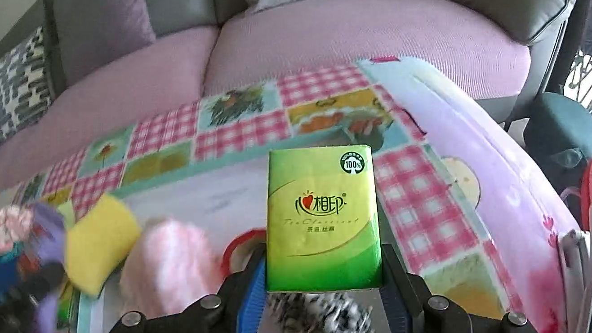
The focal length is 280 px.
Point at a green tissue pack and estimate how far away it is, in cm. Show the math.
Location: (323, 215)
Edge pixels: (317, 147), (324, 291)
Apparent span = √((324 - 317)² + (291 - 147)²) = 144 px
True span ≈ 6.2 cm
Distance from the camera = focal length × true span / apparent span = 280 × 6.2 / 144 = 12.1 cm
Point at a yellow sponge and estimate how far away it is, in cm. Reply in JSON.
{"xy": [98, 242], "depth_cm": 19.7}
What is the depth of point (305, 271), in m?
0.10
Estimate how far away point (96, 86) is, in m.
0.57
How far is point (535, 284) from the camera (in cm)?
17.2
